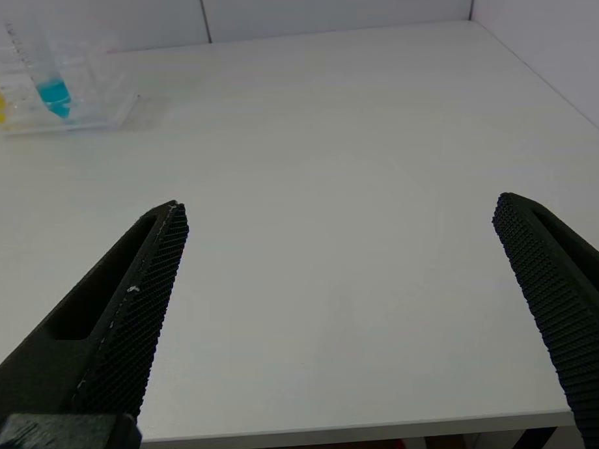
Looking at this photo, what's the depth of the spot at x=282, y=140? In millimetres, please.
The spot at x=282, y=140 sits about 449 mm away.
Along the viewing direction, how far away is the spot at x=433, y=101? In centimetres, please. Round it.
48 cm from the camera.
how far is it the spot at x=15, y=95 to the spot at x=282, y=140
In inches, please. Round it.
That's roughly 12 in.
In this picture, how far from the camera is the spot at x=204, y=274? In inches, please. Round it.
Looks like 13 in.
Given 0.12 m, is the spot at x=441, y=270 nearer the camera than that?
No.
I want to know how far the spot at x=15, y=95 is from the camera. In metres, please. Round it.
Depth: 0.49 m.
